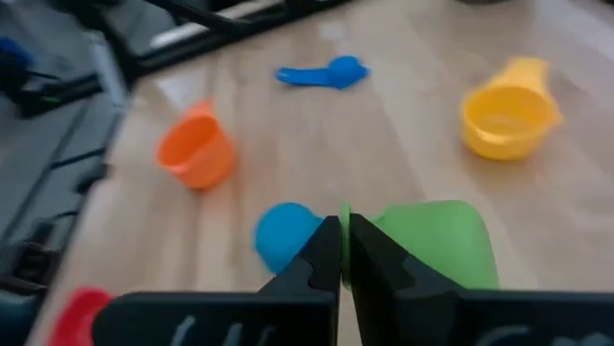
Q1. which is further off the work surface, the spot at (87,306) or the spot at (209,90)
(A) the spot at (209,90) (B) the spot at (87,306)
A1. B

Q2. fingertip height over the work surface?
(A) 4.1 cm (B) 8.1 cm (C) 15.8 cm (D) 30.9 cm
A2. C

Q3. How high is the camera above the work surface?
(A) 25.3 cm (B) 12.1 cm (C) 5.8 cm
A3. A

